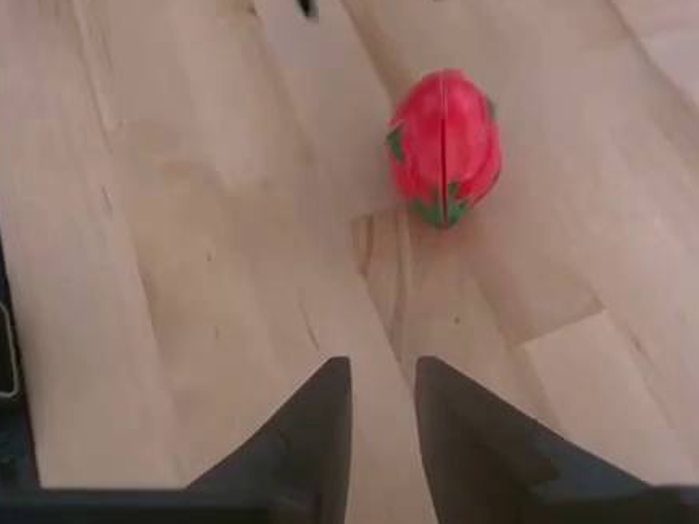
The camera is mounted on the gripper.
what sideways move puts the gripper in line with the large red oval fruit at (443,128)? Give it in inches. Round it. Use a full sentence.
Centering the tool tip on the large red oval fruit at (443,128) calls for a sideways translation of 1 in right.
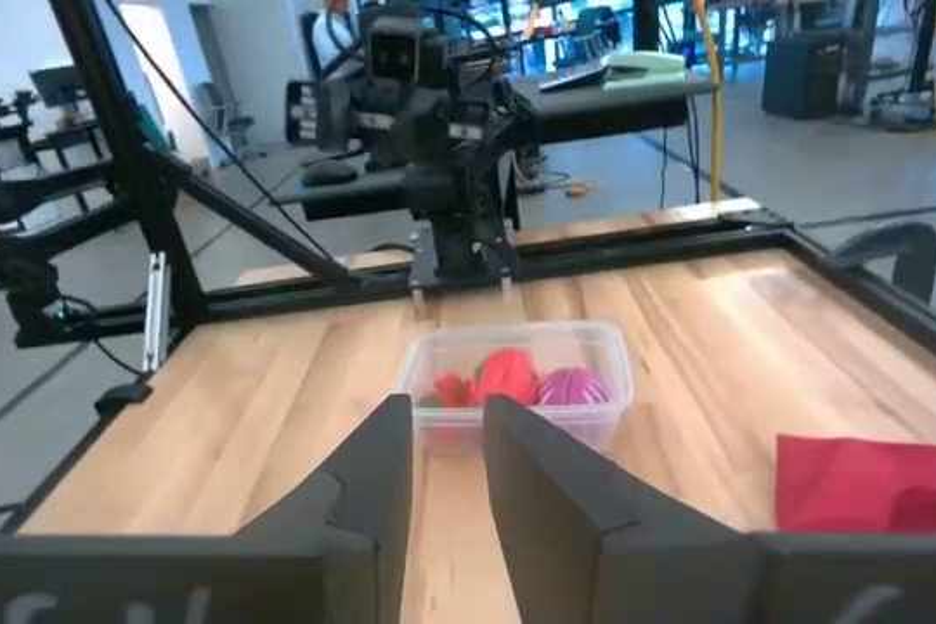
what sideways move puts the gripper in line with the red cloth at (853,484)? Give it in inches. Round it. Use a full sentence.
Centering the tool tip on the red cloth at (853,484) calls for a sideways translation of 9 in right.
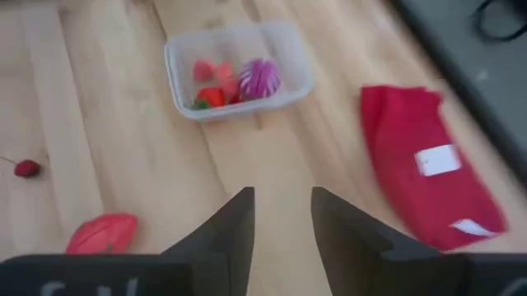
what sideways move puts the gripper in line with the red cloth at (438,200)? Give it in inches. Round it. Use a full sentence.
Centering the tool tip on the red cloth at (438,200) calls for a sideways translation of 9 in right.
